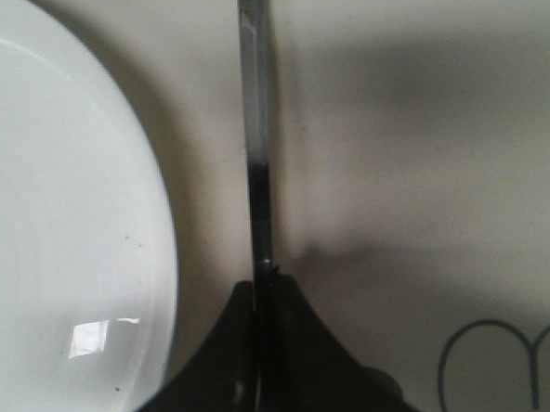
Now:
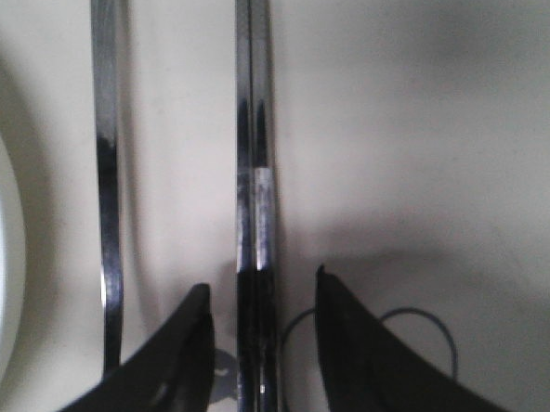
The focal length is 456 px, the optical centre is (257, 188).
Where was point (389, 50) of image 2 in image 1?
[540, 64]
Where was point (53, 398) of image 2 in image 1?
out of view
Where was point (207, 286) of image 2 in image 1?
on the gripper
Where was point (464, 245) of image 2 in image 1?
out of view
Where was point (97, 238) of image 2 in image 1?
[243, 254]
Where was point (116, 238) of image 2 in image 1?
[268, 254]
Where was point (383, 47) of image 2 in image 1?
[533, 62]
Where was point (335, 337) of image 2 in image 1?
on the gripper
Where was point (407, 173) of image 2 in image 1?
out of view
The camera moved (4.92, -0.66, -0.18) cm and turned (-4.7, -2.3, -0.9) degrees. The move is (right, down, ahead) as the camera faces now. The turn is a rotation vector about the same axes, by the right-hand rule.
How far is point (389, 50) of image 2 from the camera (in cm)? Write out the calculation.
Same point in image 1: (540, 64)
Lens distortion: small
With the camera's turn undone = (540, 64) rotated by (4.7, 2.3, 0.9) degrees = (576, 24)
Parallax in x = 576 - 389 = 187 px
Pixels from centre = 576 - 257 = 319 px
Depth = (focal length * move right - pixels from centre * move ahead) / parallax = (456 * 4.92 - 319 * (-0.18)) / 187 = (2243.52 - (-57.42)) / 187 = 2300.94 / 187 = 12.3 cm
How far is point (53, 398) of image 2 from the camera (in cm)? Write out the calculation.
Same point in image 1: out of view, so can't triangulate
Depth by eye ≈ 14.0 cm
